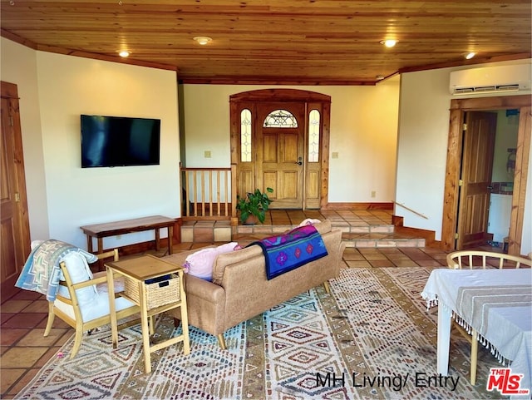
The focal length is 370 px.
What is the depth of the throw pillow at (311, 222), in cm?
380.3
